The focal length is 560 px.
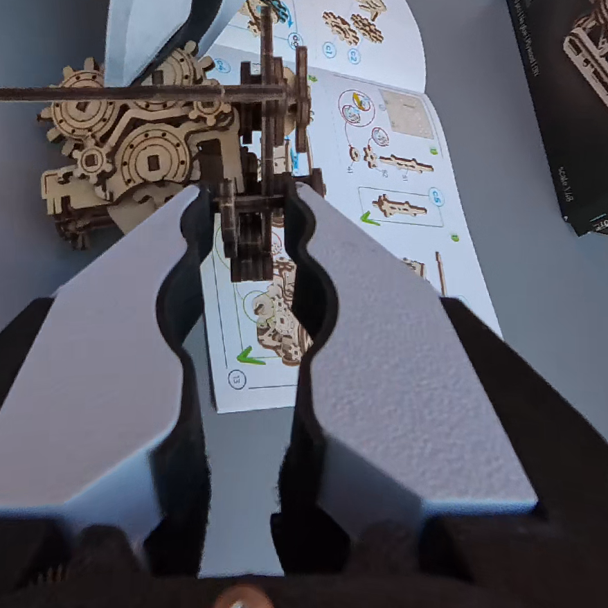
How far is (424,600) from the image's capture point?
0.187 ft

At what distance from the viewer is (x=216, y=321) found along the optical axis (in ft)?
0.616

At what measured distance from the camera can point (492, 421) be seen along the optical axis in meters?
0.078

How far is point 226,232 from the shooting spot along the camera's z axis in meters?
0.137

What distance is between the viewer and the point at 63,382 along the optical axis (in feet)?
0.256

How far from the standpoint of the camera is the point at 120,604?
54 mm

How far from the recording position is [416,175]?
26.6 centimetres

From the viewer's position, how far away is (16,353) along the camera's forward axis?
0.082 metres

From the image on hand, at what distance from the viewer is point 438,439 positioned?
7.6 cm
